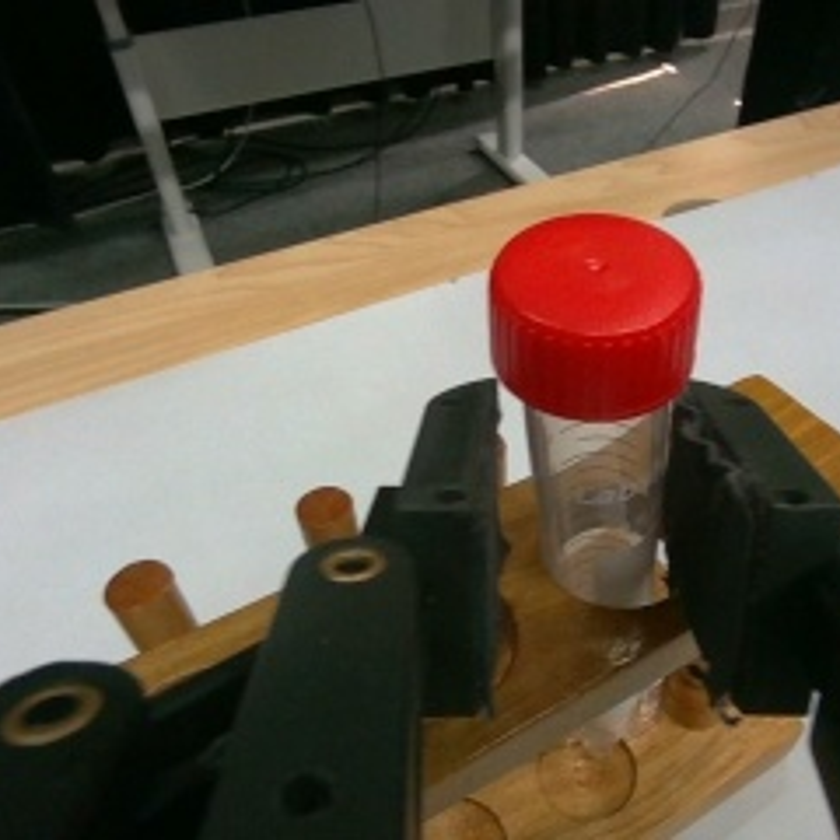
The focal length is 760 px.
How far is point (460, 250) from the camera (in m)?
0.372
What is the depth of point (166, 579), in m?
0.119
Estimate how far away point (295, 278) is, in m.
0.354
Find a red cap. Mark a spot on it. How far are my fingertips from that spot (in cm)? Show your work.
Where the fingertips would meet: at (579, 471), depth ~ 11.4 cm
Red cap: at (593, 278), depth ~ 7.0 cm
Ahead = object depth - fingertip depth = 7.0 - 11.4 = -4.4 cm
Right of the fingertips ~ -0.2 cm
Down from the fingertips ~ -2.1 cm
Straight-line distance = sqrt(ahead**2 + right**2 + down**2) = sqrt((-4.4)**2 + (-0.2)**2 + (-2.1)**2) = 4.9 cm
